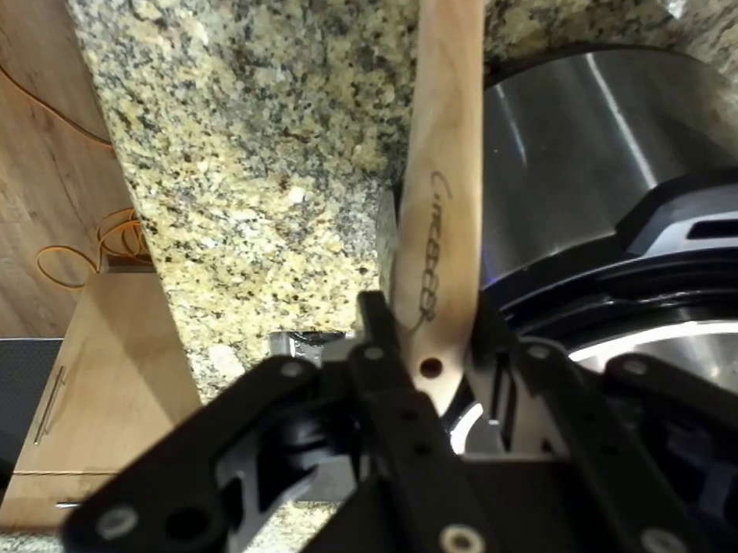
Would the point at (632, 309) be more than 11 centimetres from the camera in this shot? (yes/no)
Yes
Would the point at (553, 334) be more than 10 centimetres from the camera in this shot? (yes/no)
Yes
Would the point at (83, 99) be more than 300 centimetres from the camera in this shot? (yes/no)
No
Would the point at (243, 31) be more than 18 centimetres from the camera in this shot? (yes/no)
Yes
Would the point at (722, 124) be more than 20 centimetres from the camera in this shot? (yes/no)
Yes
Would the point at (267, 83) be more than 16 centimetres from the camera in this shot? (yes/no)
Yes
